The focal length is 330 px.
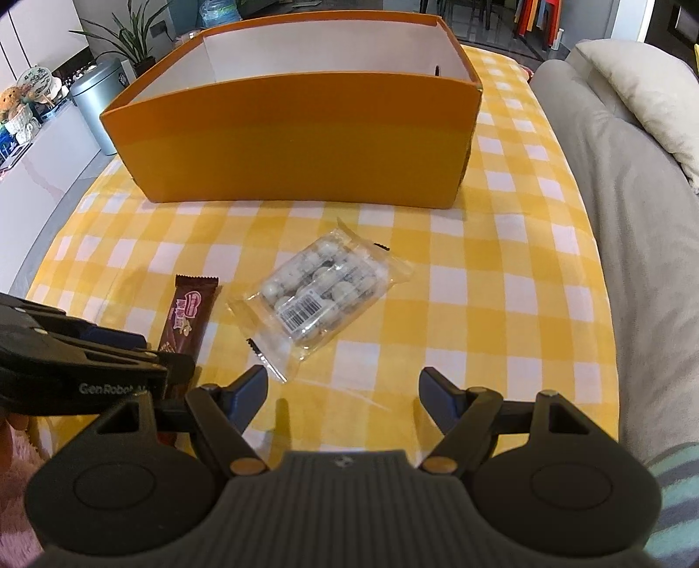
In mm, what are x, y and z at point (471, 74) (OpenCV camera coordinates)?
(86, -149, 172)

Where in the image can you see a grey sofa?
(634, 210)

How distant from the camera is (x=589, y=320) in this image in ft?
0.655

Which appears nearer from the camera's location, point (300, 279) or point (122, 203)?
point (300, 279)

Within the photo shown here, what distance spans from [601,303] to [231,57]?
1.586 feet

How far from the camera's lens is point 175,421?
0.081m

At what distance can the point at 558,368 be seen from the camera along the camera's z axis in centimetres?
18.5

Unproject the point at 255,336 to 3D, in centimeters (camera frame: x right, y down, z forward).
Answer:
(-5.8, 2.7, 20.9)

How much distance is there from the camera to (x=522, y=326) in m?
0.201

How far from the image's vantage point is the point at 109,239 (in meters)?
0.260

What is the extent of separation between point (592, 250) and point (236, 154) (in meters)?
0.312

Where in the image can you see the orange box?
(302, 131)

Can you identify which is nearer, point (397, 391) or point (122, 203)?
point (397, 391)

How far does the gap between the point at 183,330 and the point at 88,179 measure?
1370 millimetres

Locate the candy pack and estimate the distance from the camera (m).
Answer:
[321,293], 0.207 m

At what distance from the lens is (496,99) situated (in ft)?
1.172

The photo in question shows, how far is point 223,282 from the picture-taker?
0.230 metres

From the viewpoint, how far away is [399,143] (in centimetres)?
20.3

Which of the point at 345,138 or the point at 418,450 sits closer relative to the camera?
the point at 418,450

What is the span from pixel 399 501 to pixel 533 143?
0.394 meters
